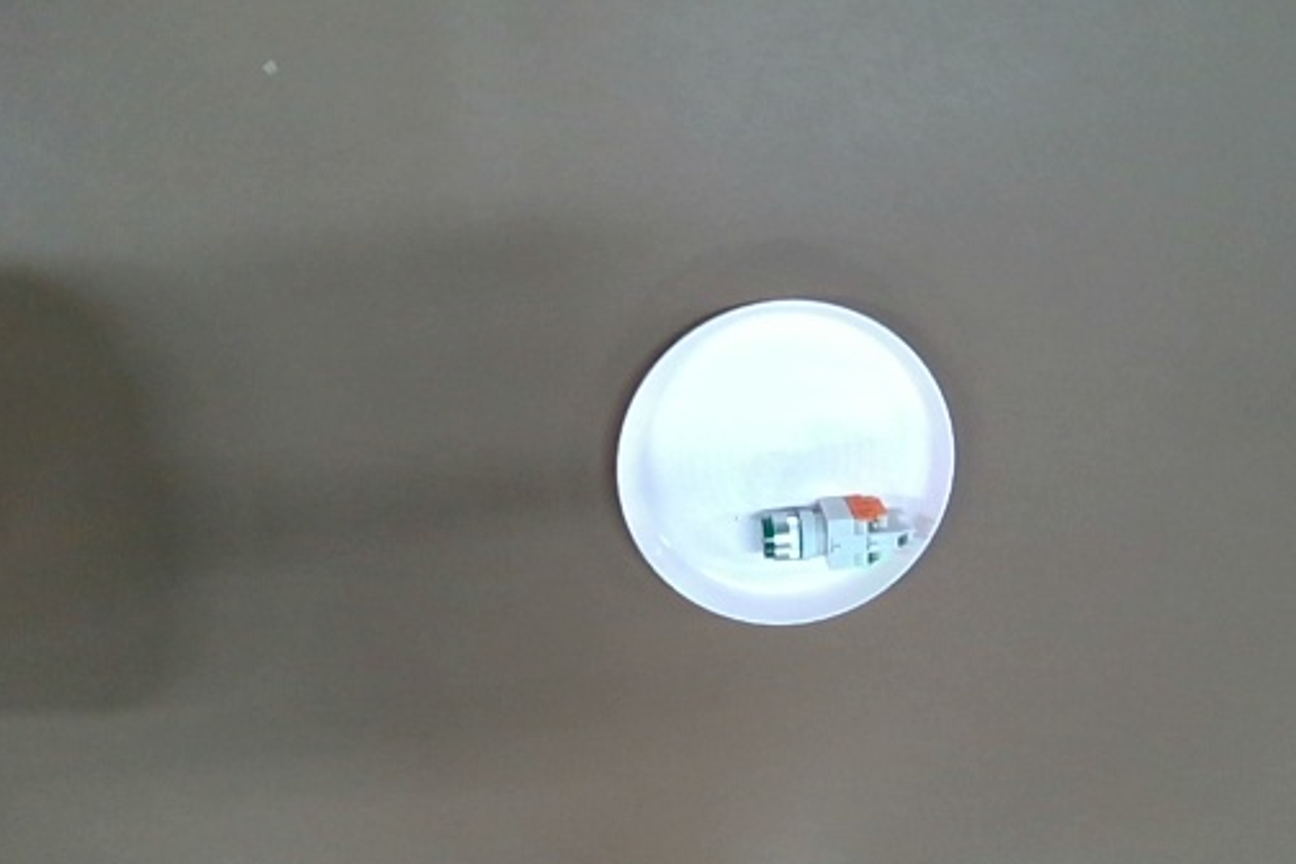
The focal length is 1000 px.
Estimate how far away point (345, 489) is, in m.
0.547
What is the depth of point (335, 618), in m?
0.574
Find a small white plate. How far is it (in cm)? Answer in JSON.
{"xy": [790, 402], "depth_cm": 54.5}
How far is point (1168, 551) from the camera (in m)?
0.600
